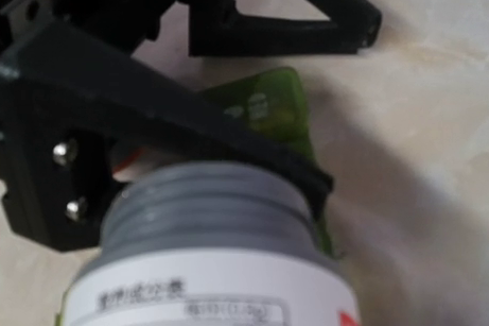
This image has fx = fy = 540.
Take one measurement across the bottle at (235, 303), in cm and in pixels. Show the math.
True size ≈ 4.5 cm
Edges: (65, 303), (355, 303)
Size in pixels = 355 - 65 = 290 px
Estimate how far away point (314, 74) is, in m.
0.201
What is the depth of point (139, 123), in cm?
11.6
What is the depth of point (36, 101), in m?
0.112
